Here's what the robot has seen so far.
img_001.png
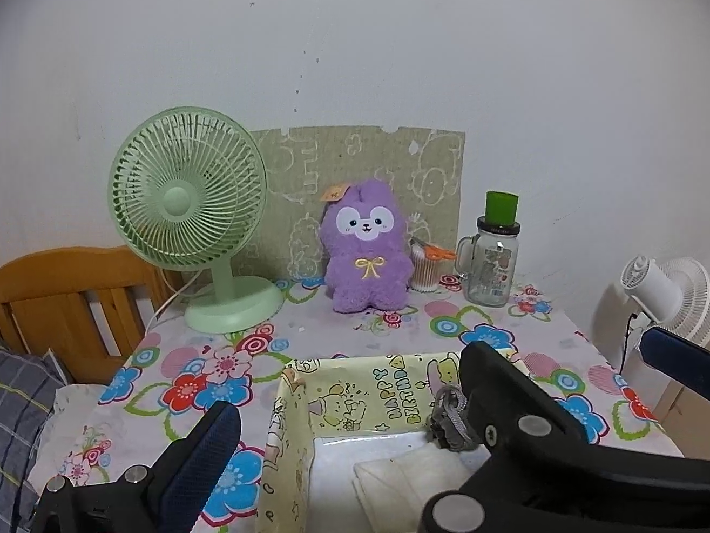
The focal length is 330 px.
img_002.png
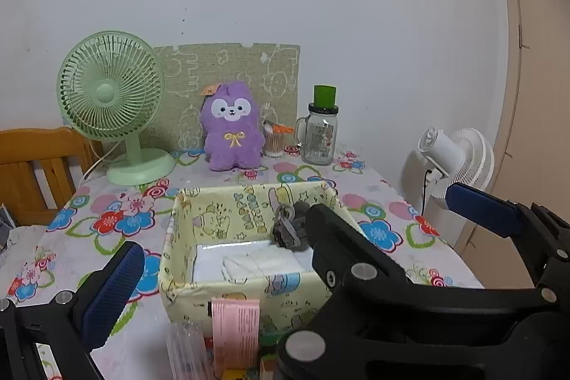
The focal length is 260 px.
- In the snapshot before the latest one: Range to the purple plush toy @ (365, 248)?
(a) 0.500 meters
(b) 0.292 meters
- (a) 0.500 meters
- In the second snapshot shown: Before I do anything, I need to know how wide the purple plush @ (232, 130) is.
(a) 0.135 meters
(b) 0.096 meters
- (a) 0.135 meters
